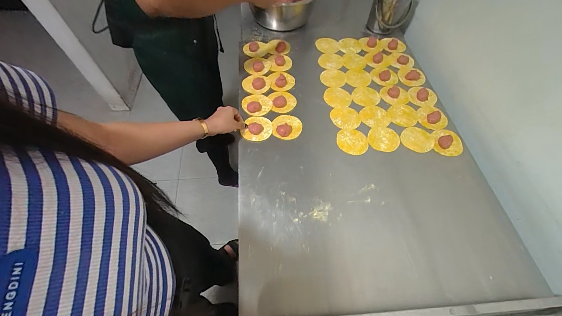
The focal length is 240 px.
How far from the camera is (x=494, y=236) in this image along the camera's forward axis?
0.52m

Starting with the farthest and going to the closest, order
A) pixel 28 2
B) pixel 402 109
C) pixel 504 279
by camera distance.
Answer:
pixel 28 2
pixel 402 109
pixel 504 279

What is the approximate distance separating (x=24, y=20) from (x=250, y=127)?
56.80 inches

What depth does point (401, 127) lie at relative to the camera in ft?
2.13

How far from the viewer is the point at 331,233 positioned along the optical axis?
508mm

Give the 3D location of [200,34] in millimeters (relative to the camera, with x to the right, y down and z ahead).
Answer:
(-344, -528, 1019)

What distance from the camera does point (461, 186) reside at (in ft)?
1.87

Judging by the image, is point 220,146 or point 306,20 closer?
point 306,20

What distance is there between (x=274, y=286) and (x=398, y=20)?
869mm

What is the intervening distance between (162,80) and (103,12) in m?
0.33

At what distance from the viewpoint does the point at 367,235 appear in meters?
0.51

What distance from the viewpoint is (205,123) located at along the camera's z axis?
0.52 m

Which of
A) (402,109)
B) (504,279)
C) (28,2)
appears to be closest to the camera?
(504,279)

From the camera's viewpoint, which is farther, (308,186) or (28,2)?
(28,2)

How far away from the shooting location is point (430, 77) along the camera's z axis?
0.86 meters

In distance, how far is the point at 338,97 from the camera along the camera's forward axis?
0.70 metres

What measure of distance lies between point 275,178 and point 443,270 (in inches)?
15.43

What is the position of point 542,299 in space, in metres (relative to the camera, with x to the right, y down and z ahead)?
(0.453, 0.245, 0.412)

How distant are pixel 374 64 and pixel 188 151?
1.10m

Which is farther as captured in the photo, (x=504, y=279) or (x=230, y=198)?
(x=230, y=198)

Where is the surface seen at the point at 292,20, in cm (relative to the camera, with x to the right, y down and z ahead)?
(3.8, -46.3, 79.9)

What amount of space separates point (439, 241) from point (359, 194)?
187 mm

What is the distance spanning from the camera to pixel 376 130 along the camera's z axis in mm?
642
